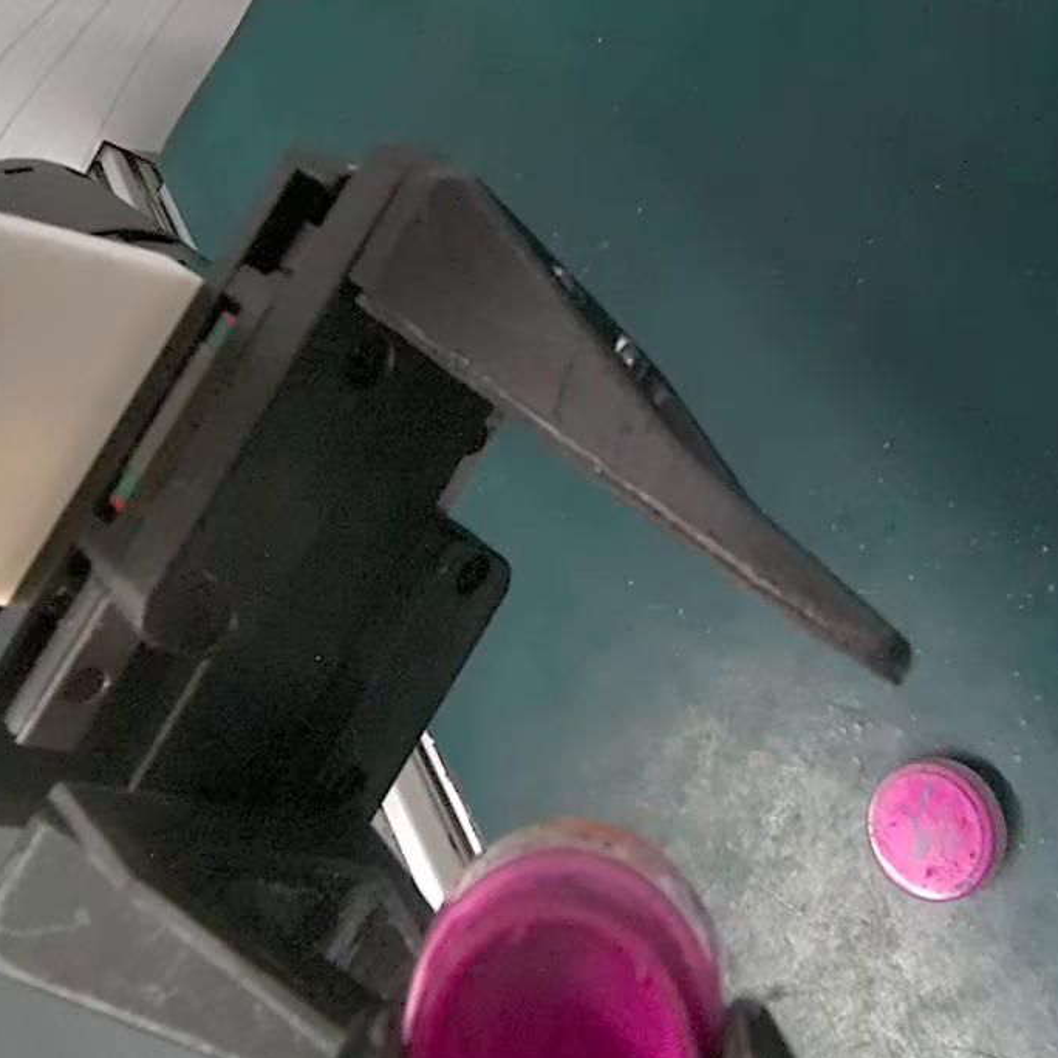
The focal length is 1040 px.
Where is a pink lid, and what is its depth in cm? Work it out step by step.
Position in the image: (939, 826)
Opposite edges: (877, 859), (996, 800)
Size in the image = √((996 − 877)² + (859 − 800)²) = 133 px
Real size ≈ 3.4 cm
Distance = focal length × real size / size in the image = 1040 × 3.4 / 133 = 26.6 cm
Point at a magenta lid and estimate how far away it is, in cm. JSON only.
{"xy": [568, 962], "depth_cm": 9.1}
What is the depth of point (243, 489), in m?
0.141
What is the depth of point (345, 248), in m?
0.145
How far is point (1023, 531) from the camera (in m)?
0.282
